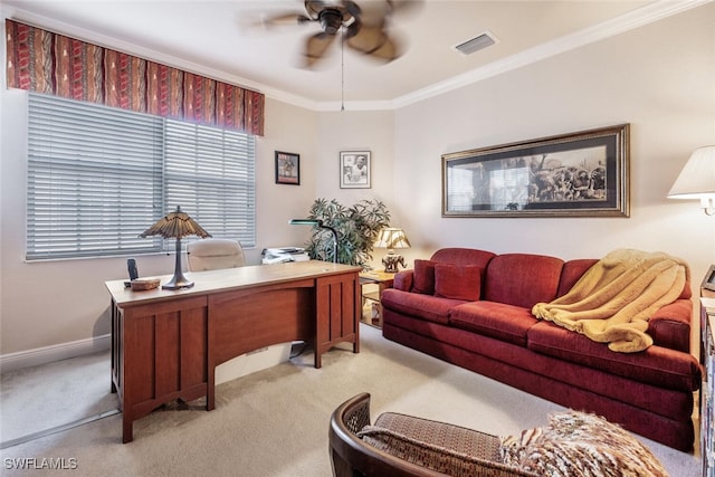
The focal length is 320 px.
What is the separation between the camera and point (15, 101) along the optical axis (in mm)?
2598

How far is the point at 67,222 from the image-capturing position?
2.85 metres

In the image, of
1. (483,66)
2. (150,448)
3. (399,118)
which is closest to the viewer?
(150,448)

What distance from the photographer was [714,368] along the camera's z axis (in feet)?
3.52

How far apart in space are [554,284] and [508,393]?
1043 mm

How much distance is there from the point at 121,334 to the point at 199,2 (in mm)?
2406

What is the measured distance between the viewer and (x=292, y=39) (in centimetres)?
288

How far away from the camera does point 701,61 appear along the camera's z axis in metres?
2.30

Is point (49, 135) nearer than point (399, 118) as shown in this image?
Yes

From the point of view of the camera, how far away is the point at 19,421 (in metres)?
1.93

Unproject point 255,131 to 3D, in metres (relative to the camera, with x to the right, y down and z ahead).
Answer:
(-1.26, -1.32, 3.95)

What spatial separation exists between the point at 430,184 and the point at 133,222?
333 centimetres

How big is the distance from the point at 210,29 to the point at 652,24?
3.56m

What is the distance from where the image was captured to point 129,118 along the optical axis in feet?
10.3

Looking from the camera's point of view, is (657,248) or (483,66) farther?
(483,66)

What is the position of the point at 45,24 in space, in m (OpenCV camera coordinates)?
(-2.55, -1.75, 2.63)

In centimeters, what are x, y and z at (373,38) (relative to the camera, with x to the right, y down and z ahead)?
(14, -167, 269)

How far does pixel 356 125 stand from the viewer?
15.0ft

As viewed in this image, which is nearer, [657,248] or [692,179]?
[692,179]

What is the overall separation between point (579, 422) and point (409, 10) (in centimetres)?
271

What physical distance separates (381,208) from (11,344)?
385 cm

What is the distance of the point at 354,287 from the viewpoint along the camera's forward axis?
294 centimetres

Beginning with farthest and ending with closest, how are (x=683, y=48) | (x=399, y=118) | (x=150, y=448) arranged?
1. (x=399, y=118)
2. (x=683, y=48)
3. (x=150, y=448)
